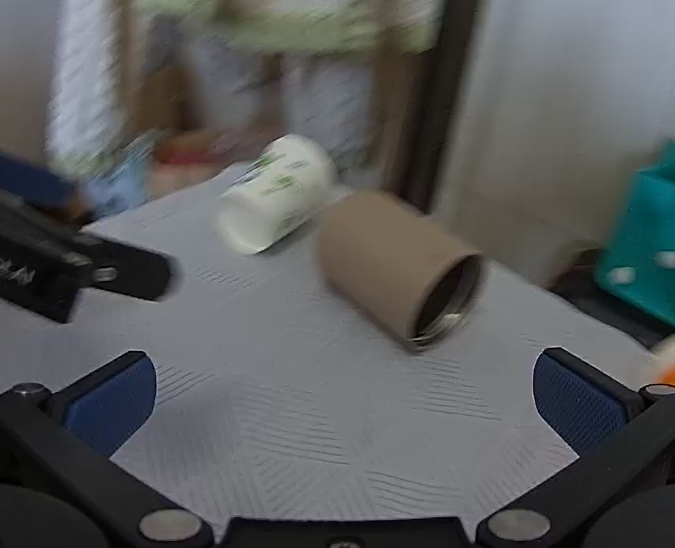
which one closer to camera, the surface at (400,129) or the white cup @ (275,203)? the white cup @ (275,203)
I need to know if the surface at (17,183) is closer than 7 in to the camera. nope
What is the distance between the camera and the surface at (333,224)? 405 mm
